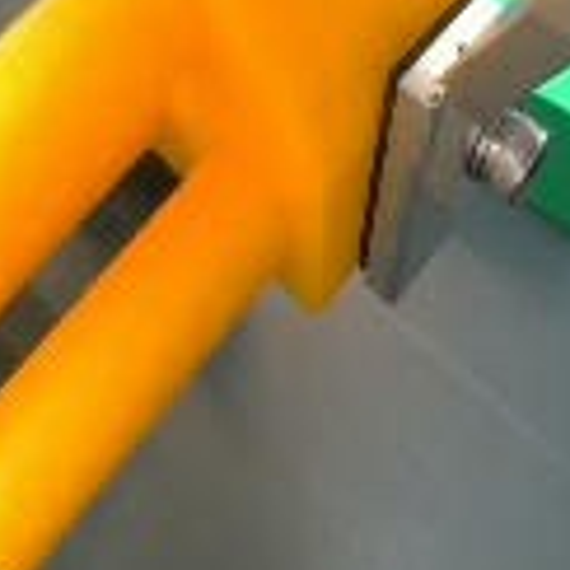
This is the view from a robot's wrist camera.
### Depth estimate for the surface at (226, 520), please.
0.287 metres

### Find the depth of the surface at (329, 212).
0.127 metres

### How far back from the lens is the surface at (520, 413)?
0.309 metres

